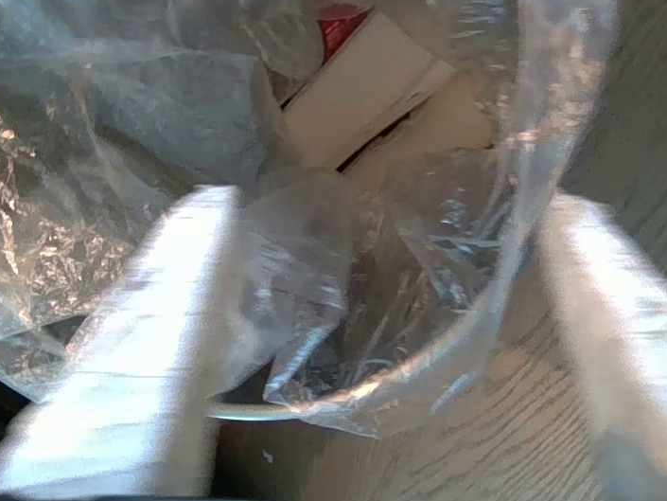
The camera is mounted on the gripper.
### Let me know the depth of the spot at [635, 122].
0.410 m.

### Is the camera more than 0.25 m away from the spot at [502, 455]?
Yes.

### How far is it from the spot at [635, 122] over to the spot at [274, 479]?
0.451 m.

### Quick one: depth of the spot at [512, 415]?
0.509 m.

